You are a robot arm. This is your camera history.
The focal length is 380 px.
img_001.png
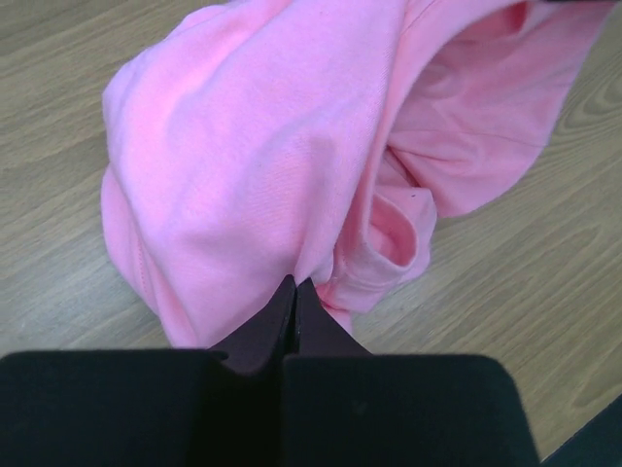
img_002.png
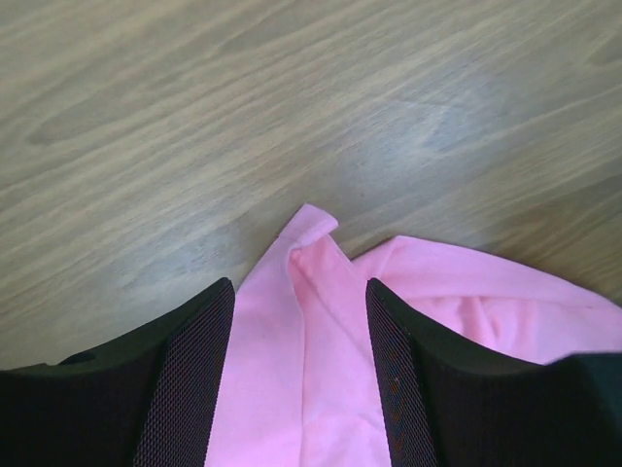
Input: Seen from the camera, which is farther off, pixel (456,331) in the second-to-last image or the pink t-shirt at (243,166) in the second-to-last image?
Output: pixel (456,331) in the second-to-last image
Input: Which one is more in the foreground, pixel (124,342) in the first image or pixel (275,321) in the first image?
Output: pixel (275,321) in the first image
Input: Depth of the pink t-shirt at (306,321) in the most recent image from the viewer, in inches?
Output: 8.4 in
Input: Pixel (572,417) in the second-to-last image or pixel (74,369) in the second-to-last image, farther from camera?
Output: pixel (572,417) in the second-to-last image
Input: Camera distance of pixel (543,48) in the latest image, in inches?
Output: 8.6 in
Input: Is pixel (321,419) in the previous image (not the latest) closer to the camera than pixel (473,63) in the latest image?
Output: yes
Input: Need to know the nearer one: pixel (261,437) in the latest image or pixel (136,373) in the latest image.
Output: pixel (136,373) in the latest image
